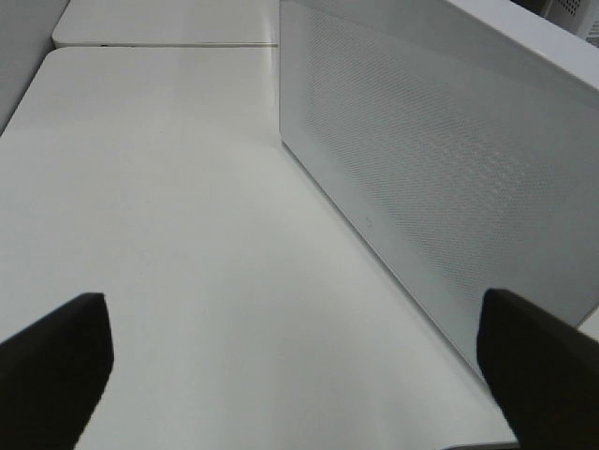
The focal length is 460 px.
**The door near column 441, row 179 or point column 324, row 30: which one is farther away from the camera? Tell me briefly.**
point column 324, row 30

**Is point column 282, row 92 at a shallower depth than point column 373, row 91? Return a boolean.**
false

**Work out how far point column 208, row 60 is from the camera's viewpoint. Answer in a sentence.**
I'd estimate 66.3 centimeters.

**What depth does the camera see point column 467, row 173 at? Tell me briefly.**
28.9 centimeters or so.

